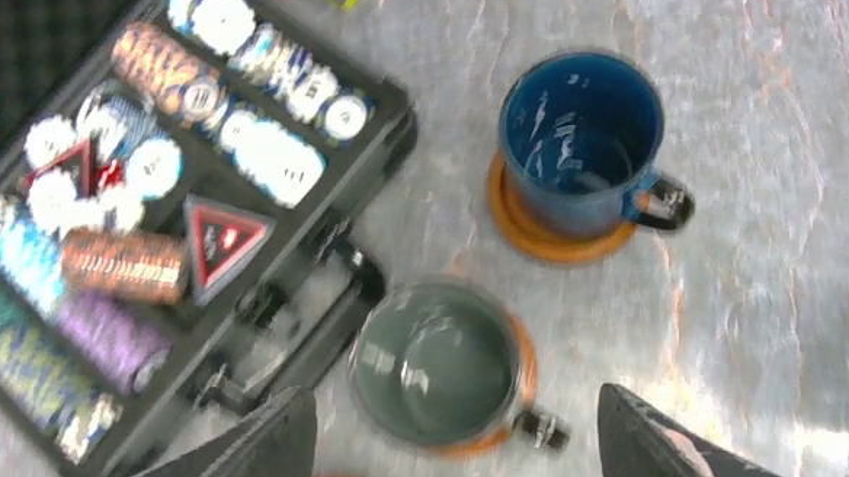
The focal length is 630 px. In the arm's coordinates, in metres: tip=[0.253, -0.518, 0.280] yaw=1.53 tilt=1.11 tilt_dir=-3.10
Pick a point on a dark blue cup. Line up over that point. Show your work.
Dark blue cup: at (582, 119)
Spot straight below the gripper: (521, 433)
Error right in the picture ≈ 0.042 m
Error up in the picture ≈ 0.192 m
Picture right, in the arm's axes = (cos(yaw), sin(yaw)) = (cos(1.53), sin(1.53)) = (0.041, 0.999)
Picture up, in the arm's axes = (-sin(yaw), cos(yaw)) = (-0.999, 0.041)
Move = error right × picture right + error up × picture up = 0.042 × (0.041, 0.999) + 0.192 × (-0.999, 0.041) = (-0.190, 0.050) m
New position = tip + move = (0.253, -0.518) + (-0.190, 0.050) = (0.063, -0.468) m
Length of the move = √((-0.190)² + 0.050²) = 0.196 m
Already lined up (within 0.02 m)? 0.196 ≥ 0.02, so no
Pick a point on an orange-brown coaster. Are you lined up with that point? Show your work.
Orange-brown coaster: at (561, 250)
Spot straight below the gripper: (521, 433)
Error right in the picture ≈ 0.025 m
Error up in the picture ≈ 0.120 m
Picture right, in the arm's axes = (cos(yaw), sin(yaw)) = (cos(1.53), sin(1.53)) = (0.041, 0.999)
Picture up, in the arm's axes = (-sin(yaw), cos(yaw)) = (-0.999, 0.041)
Move = error right × picture right + error up × picture up = 0.025 × (0.041, 0.999) + 0.120 × (-0.999, 0.041) = (-0.119, 0.030) m
New position = tip + move = (0.253, -0.518) + (-0.119, 0.030) = (0.134, -0.488) m
Length of the move = √((-0.119)² + 0.030²) = 0.123 m
Lined up (within 0.02 m)? 0.123 ≥ 0.02, so no
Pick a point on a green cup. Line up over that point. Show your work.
Green cup: at (436, 359)
Spot straight below the gripper: (521, 433)
Error right in the picture ≈ -0.059 m
Error up in the picture ≈ 0.051 m
Picture right, in the arm's axes = (cos(yaw), sin(yaw)) = (cos(1.53), sin(1.53)) = (0.041, 0.999)
Picture up, in the arm's axes = (-sin(yaw), cos(yaw)) = (-0.999, 0.041)
Move = error right × picture right + error up × picture up = -0.059 × (0.041, 0.999) + 0.051 × (-0.999, 0.041) = (-0.053, -0.057) m
New position = tip + move = (0.253, -0.518) + (-0.053, -0.057) = (0.200, -0.575) m
Length of the move = √((-0.053)² + (-0.057)²) = 0.078 m
Already lined up (within 0.02 m)? 0.078 ≥ 0.02, so no
